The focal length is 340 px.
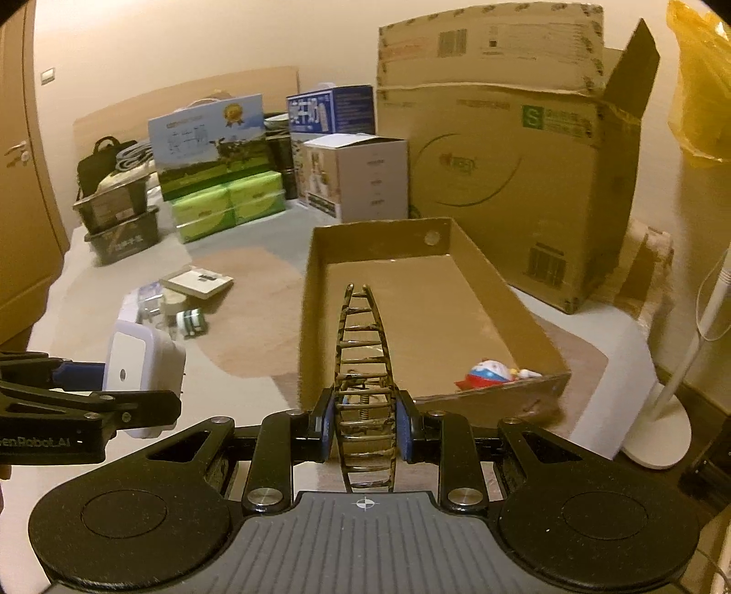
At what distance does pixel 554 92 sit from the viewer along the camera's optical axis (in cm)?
27.6

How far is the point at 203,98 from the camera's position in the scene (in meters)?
1.38

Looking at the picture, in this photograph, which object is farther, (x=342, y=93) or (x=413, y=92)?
(x=342, y=93)

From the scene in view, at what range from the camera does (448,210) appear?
0.50 m

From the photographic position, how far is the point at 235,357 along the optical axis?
0.37 meters

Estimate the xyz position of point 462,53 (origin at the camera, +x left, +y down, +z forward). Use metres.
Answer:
(-0.132, -0.354, 0.346)

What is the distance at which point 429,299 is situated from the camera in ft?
1.43

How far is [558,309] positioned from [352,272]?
11.77 inches

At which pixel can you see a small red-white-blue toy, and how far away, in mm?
(487, 373), 270 mm

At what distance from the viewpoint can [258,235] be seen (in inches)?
26.28

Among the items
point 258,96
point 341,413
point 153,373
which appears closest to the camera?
point 341,413

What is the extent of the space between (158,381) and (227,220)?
635 millimetres

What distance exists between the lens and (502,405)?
0.795 ft

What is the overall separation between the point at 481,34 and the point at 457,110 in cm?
12.3

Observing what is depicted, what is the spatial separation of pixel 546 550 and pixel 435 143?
51.9cm

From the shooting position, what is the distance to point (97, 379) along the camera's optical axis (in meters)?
0.17

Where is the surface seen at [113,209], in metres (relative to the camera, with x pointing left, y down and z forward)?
(0.570, -0.245, 0.597)

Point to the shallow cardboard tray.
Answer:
(315,292)

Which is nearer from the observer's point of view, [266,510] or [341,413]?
[266,510]
